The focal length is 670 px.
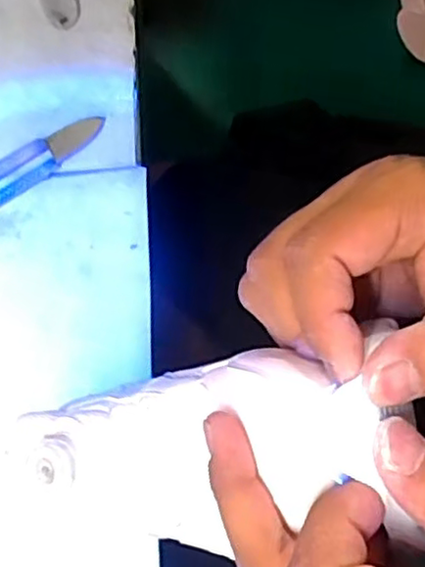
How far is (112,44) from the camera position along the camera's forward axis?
0.460 m

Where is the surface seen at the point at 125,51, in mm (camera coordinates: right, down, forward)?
(-62, -165, 461)

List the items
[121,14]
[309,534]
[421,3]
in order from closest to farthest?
[309,534]
[121,14]
[421,3]

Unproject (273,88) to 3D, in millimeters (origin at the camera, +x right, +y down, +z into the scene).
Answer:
(132, -420, 1407)

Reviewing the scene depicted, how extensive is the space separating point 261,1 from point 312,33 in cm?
13.3

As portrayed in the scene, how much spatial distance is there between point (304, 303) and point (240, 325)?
0.459m

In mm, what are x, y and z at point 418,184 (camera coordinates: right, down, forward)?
(71, -34, 230)

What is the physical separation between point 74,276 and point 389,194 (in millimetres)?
252

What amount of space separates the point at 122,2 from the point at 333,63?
1.048 metres

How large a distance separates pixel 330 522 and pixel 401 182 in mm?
112

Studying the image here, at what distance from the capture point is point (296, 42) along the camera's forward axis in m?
1.397

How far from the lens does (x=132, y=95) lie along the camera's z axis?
455mm

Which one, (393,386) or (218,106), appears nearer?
(393,386)

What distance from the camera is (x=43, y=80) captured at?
0.453 metres

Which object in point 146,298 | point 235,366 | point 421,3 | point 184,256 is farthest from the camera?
point 421,3

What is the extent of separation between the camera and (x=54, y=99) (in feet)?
1.472

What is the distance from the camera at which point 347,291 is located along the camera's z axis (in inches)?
8.96

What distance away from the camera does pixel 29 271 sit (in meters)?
0.434

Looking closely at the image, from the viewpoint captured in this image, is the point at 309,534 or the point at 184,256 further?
the point at 184,256

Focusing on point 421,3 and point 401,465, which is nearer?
point 401,465

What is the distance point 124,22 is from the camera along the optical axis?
18.26 inches

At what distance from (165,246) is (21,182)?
247mm

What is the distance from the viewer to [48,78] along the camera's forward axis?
1.487ft
